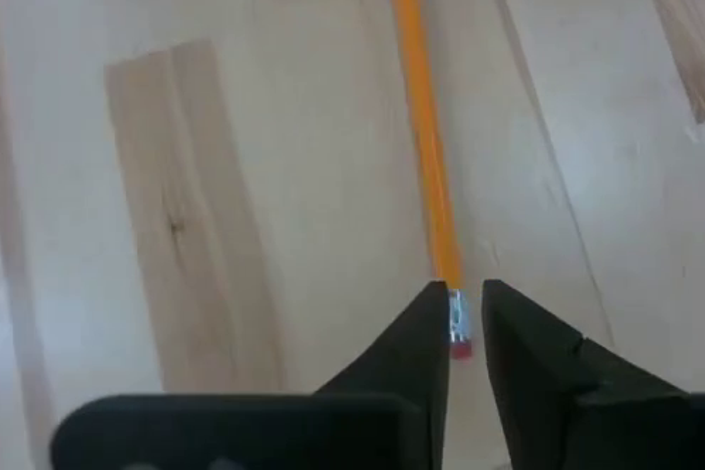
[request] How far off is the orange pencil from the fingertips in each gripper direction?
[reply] left: 0.3 cm, up: 0.3 cm, forward: 2.9 cm
